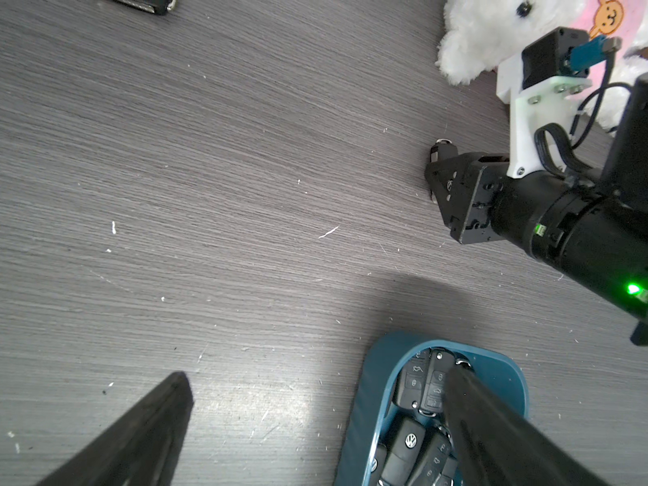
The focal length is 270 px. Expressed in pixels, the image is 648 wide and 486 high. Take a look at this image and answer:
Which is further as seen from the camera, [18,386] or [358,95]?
[358,95]

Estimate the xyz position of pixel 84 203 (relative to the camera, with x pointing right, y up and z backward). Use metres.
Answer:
(-0.192, 0.030, -0.208)

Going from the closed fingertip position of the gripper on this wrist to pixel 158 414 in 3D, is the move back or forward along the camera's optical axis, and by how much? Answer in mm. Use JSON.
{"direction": "back", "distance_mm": 18}

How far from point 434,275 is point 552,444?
264mm

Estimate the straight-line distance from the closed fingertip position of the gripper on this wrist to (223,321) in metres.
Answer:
0.173

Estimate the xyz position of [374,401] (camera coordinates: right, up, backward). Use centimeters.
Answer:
(4.2, -12.5, -23.5)

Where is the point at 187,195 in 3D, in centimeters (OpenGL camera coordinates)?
(-12.1, 4.0, -23.3)

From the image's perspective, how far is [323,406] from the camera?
27.7cm

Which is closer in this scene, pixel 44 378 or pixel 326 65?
pixel 44 378

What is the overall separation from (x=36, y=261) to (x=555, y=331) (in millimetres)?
574

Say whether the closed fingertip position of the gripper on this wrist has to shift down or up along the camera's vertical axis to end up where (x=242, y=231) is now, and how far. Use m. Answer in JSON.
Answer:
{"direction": "up", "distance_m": 0.058}

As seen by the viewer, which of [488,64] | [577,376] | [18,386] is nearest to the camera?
[18,386]

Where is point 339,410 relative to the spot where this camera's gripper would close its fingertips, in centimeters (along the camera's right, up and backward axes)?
(2.0, -11.1, -18.6)

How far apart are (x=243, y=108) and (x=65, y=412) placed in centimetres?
27.5

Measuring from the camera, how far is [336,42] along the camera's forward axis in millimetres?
278

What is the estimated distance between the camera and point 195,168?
235mm

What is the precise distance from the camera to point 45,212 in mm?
200

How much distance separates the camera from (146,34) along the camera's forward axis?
220 mm

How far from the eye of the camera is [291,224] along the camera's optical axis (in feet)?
0.867

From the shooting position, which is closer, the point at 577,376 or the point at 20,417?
the point at 20,417

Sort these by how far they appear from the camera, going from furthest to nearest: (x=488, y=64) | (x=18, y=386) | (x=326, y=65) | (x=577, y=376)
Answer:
1. (x=577, y=376)
2. (x=488, y=64)
3. (x=326, y=65)
4. (x=18, y=386)

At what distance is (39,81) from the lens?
197 millimetres

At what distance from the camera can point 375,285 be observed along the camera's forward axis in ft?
0.969

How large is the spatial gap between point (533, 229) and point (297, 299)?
19.4 cm

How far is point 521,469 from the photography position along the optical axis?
67mm

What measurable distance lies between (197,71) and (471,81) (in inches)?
12.39

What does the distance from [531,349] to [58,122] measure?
554 millimetres
